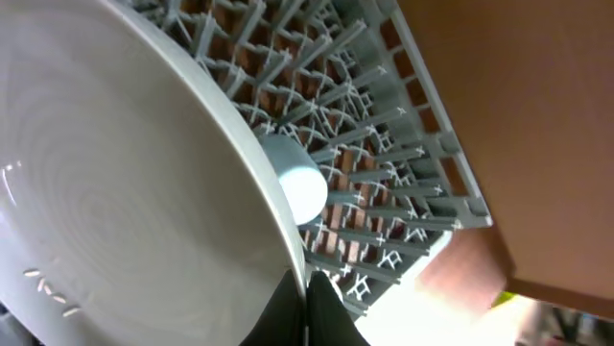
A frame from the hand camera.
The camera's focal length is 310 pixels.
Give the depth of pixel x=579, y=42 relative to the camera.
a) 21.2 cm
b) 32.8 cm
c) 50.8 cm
b
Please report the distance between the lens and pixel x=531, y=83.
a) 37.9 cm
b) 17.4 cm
a
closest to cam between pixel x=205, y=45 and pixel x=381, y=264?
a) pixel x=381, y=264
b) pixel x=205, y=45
b
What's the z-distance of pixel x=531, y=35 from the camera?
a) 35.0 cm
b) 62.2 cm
a
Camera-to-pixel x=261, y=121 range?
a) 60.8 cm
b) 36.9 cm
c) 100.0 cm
b
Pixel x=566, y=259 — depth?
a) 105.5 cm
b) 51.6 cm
b
